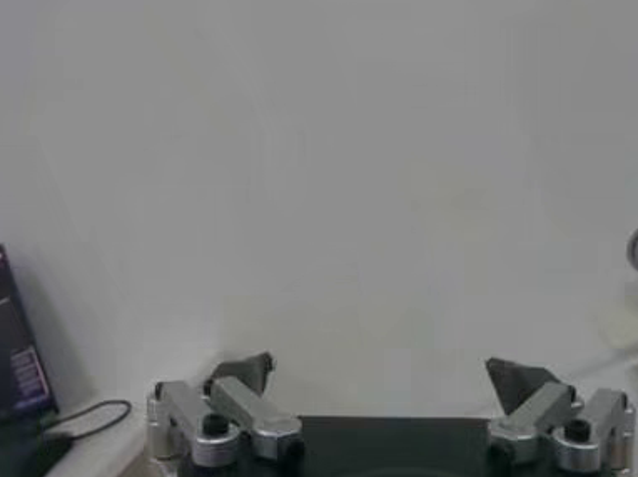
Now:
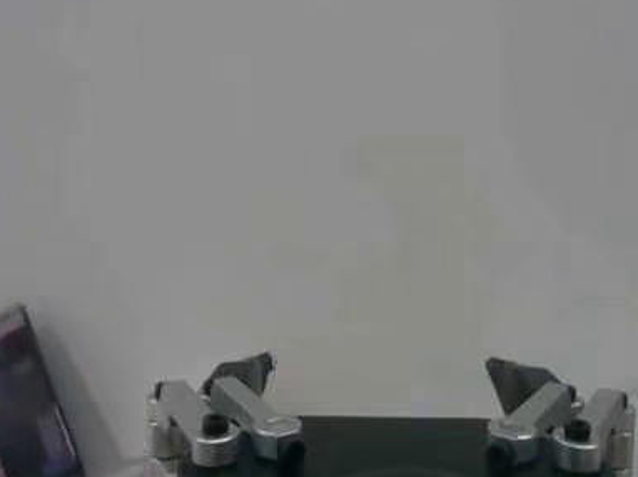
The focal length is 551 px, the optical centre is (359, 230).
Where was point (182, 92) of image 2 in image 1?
[176, 46]
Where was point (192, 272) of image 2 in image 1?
[174, 226]
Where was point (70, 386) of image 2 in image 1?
[46, 325]
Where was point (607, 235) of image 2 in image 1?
[574, 226]
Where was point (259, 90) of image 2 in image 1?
[254, 52]
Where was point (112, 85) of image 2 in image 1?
[103, 31]
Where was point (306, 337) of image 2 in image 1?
[282, 297]
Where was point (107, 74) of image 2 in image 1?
[99, 18]
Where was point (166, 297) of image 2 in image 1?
[146, 248]
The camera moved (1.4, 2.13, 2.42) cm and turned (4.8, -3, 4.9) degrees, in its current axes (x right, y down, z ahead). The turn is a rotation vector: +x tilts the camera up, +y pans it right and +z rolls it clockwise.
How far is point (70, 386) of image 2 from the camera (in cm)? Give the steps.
In image 1: (46, 325)
Lens distortion: small
Without the rotation = (46, 325) rotated by (-4.8, 3, -4.9) degrees = (88, 395)
Disparity in x = 88 − 70 = 18 px
Pixels from centre = 88 − 359 = -271 px
Depth = (focal length × move right − pixels from centre × move ahead) ÷ disparity = (551 × 1.4 − (-271) × 2.42) ÷ 18 = (771.4 − (-655.82)) ÷ 18 = 1427.22 ÷ 18 = 79.3 cm
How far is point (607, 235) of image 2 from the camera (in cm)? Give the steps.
In image 1: (574, 226)
Lens distortion: small
Without the rotation = (574, 226) rotated by (-4.8, 3, -4.9) degrees = (609, 253)
Disparity in y = 253 − 235 = 18 px
Pixels from centre = 253 − 230 = 23 px
Depth = (focal length × move down − pixels from centre × move ahead) ÷ disparity = (551 × 2.13 − 23 × 2.42) ÷ 18 = (1173.63 − 55.66) ÷ 18 = 1117.97 ÷ 18 = 62.1 cm
